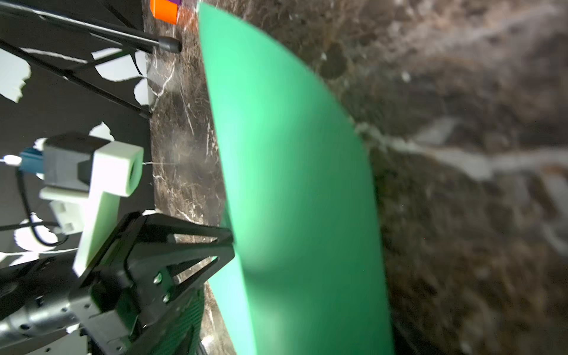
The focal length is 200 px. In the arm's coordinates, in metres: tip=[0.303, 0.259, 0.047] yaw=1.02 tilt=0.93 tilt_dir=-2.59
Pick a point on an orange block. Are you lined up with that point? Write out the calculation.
Orange block: pixel (168, 15)
Spot straight below the gripper: (328, 269)
Gap right in the picture ~ -0.266 m
Gap up in the picture ~ 0.251 m
Picture right, in the arm's axes = (cos(yaw), sin(yaw)) = (cos(1.02), sin(1.02)) = (0.523, 0.852)
Picture up, in the arm's axes = (-sin(yaw), cos(yaw)) = (-0.852, 0.523)
Move = gap right * picture right + gap up * picture up = -0.266 * (0.523, 0.852) + 0.251 * (-0.852, 0.523) = (-0.353, -0.095) m
New position = tip + move = (0.303, 0.259) + (-0.353, -0.095) = (-0.050, 0.164) m
Length of the move = sqrt((-0.353)**2 + (-0.095)**2) = 0.366 m
Lined up (within 0.02 m)? 0.366 >= 0.02, so no
